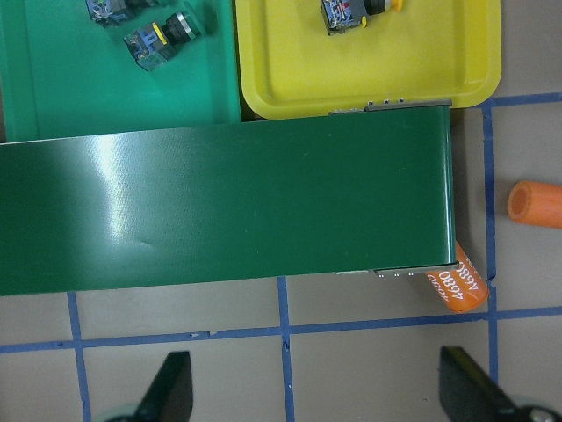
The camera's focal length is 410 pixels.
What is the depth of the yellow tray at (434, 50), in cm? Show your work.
Actual span: about 26.2 cm
Edges: (240, 59), (500, 59)
Apparent span = 500 - 240 = 260 px
Depth = focal length * actual span / apparent span = 410 * 26.2 / 260 = 41.3 cm
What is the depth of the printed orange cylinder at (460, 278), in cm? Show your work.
Actual span: about 4.5 cm
Edges: (438, 294), (475, 269)
Apparent span = sqrt((475 - 438)^2 + (294 - 269)^2) = 45 px
Depth = focal length * actual span / apparent span = 410 * 4.5 / 45 = 41.0 cm
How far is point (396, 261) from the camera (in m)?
0.386
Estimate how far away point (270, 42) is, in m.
0.441
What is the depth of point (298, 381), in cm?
47.7
